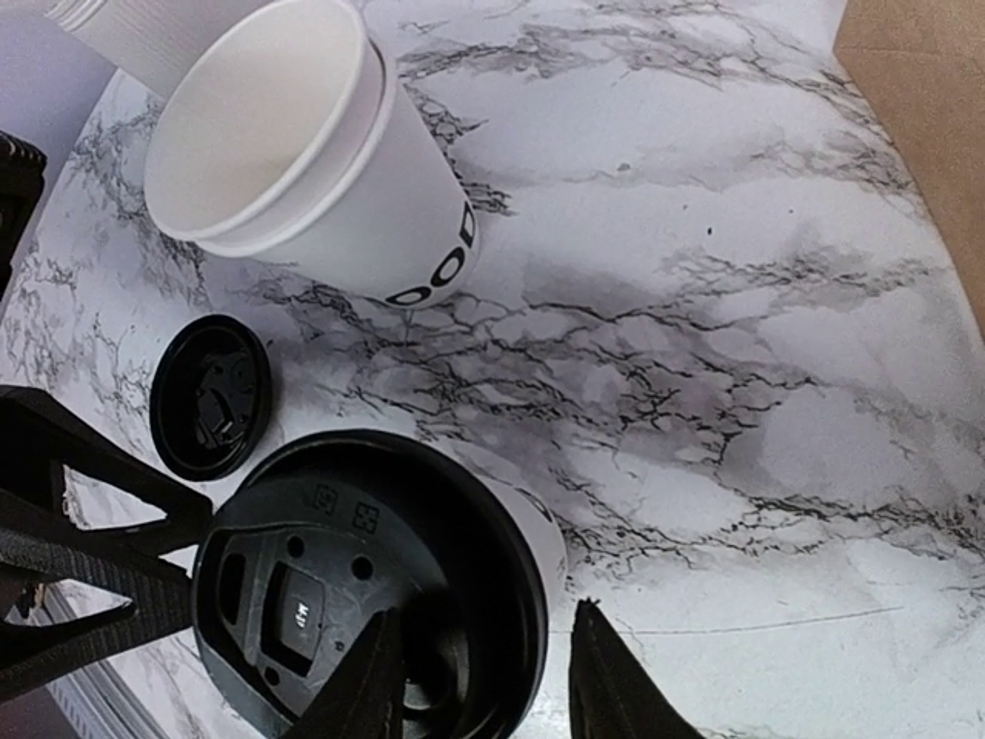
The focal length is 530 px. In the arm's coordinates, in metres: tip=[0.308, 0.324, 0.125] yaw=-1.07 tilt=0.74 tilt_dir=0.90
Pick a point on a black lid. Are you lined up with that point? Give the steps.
Black lid: at (213, 385)
Going straight down, the gripper lands at: (485, 634)
Gap right in the image ~ -0.201 m
Gap up in the image ~ 0.082 m
Image right, in the arm's axes = (cos(yaw), sin(yaw)) = (cos(-1.07), sin(-1.07)) = (0.480, -0.877)
Image up, in the arm's axes = (-sin(yaw), cos(yaw)) = (0.877, 0.480)
Move = gap right * image right + gap up * image up = -0.201 * (0.480, -0.877) + 0.082 * (0.877, 0.480) = (-0.025, 0.216) m
New position = tip + move = (0.308, 0.324) + (-0.025, 0.216) = (0.283, 0.540) m
Distance to move = sqrt((-0.025)**2 + 0.216**2) = 0.217 m
Lined up (within 0.02 m)? 0.217 >= 0.02, so no
